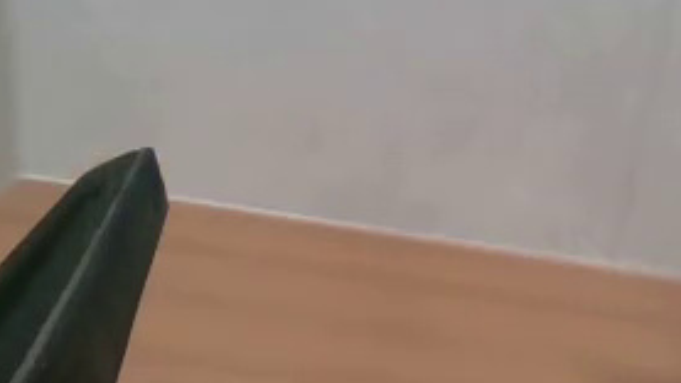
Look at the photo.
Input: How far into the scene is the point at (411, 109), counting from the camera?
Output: I'd say 98.2 cm.
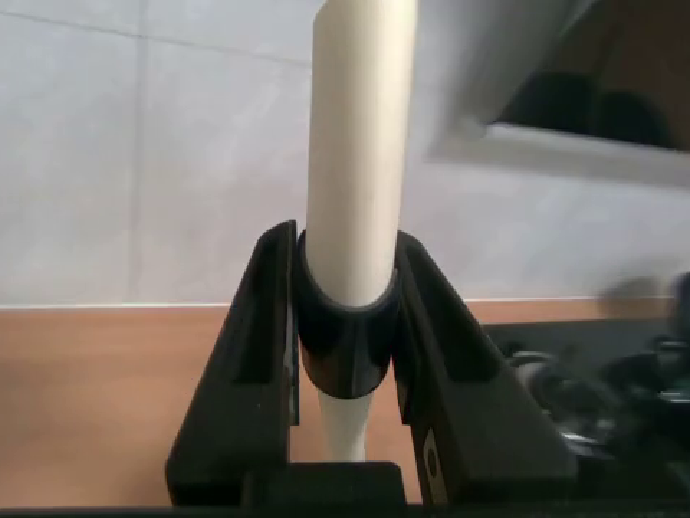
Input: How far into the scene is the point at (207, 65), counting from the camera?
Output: I'd say 56.3 cm.
